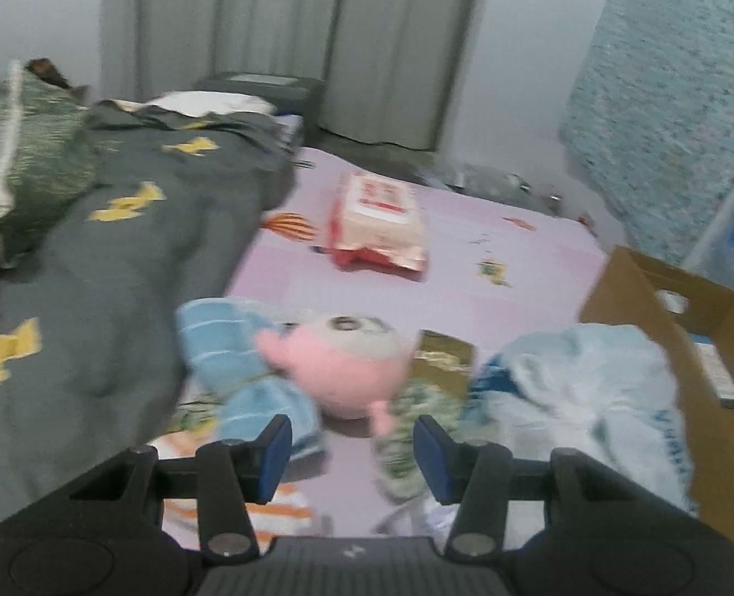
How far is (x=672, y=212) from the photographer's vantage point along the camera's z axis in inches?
43.68

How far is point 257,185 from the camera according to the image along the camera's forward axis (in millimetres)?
476

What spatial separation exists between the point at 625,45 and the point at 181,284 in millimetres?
1952

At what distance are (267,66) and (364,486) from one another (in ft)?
7.87

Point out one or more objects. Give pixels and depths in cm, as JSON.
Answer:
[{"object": "green patterned pillow", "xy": [16, 166], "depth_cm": 30.4}, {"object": "round stuffed toy", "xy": [343, 371], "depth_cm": 27.4}, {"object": "crumpled pale-blue cloth", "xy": [587, 393], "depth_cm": 24.5}, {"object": "cardboard box", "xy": [626, 294], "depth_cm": 38.7}, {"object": "red-and-white soft pack", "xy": [379, 222], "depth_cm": 46.3}, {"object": "lilac bedsheet", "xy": [487, 305], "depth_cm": 46.5}]

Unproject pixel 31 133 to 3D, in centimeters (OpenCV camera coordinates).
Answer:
(-43.4, -22.8, 37.7)

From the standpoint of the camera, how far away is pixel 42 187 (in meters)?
0.34

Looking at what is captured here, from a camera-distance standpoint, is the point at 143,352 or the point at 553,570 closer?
the point at 553,570

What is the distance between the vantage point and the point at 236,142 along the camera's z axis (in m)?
0.54

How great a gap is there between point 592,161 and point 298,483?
187.6 centimetres

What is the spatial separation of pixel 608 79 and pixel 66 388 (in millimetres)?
2064

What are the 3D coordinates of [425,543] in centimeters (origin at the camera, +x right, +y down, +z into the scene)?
(1.0, 4.0, 5.9)

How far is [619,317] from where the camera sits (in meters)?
0.39

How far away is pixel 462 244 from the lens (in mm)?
568

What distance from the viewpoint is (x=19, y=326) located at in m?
0.23

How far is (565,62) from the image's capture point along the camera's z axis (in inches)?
65.23

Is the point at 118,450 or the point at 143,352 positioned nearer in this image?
the point at 118,450

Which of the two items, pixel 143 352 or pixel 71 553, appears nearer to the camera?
pixel 71 553
